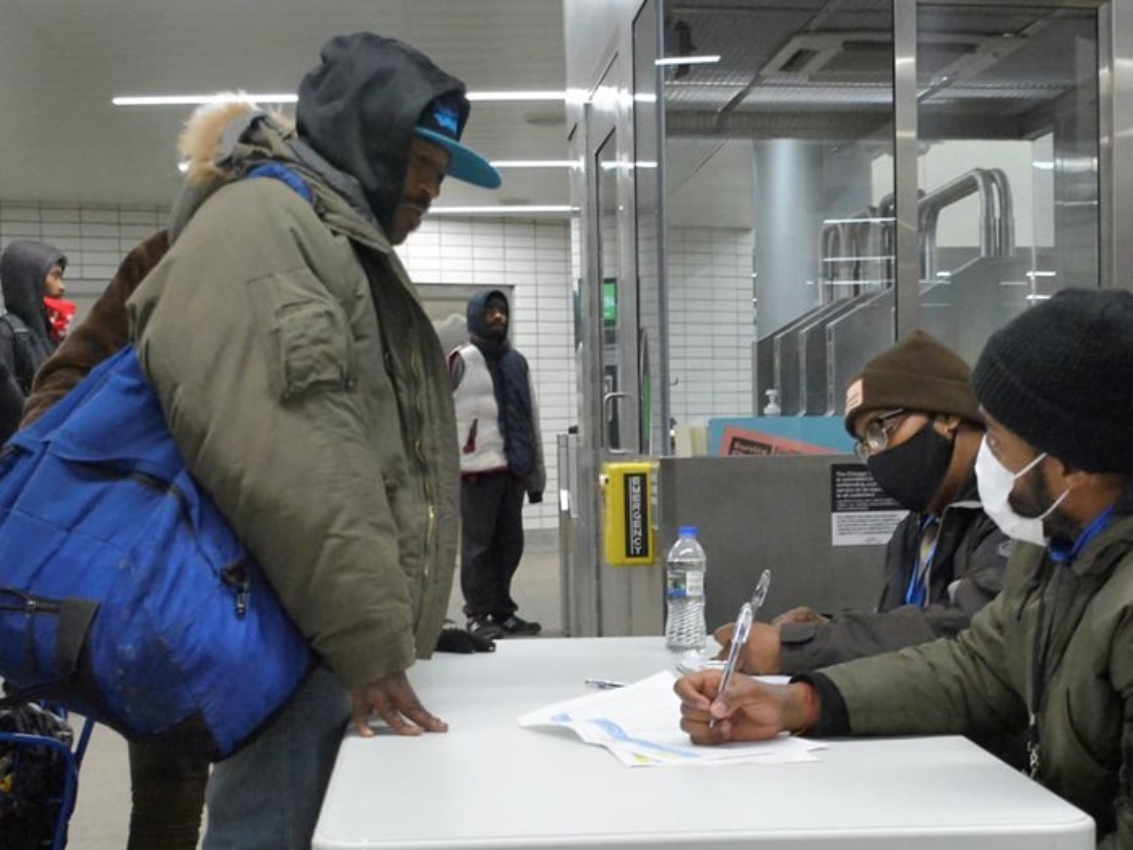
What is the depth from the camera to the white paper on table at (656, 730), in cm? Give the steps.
Edge pixels: (521, 719), (817, 751)
Actual size across the line of sight ≈ 35.6 cm
Size in pixels = √((817 - 521)² + (751 - 719)²) = 298 px
Focal length ≈ 1940 px
Distance = focal length × actual size / size in pixels = 1940 × 35.6 / 298 = 231.8 cm
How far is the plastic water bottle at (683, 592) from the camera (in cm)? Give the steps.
Edge pixels: (685, 525), (687, 657)
Actual size across the line of sight ≈ 26.8 cm
Size in pixels = √((687 - 685)² + (657 - 525)²) = 132 px
Distance = focal length × actual size / size in pixels = 1940 × 26.8 / 132 = 393.9 cm
